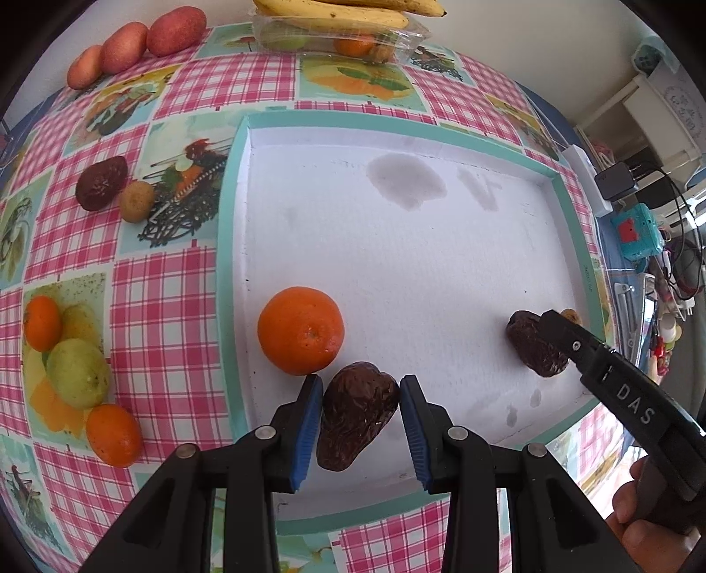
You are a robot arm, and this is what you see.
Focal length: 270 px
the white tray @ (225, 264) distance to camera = 0.112 meters
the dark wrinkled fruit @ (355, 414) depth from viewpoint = 0.110 meters
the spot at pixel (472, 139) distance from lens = 0.167 meters
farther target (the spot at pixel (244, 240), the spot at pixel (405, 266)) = the spot at pixel (405, 266)
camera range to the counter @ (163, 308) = 0.123 meters
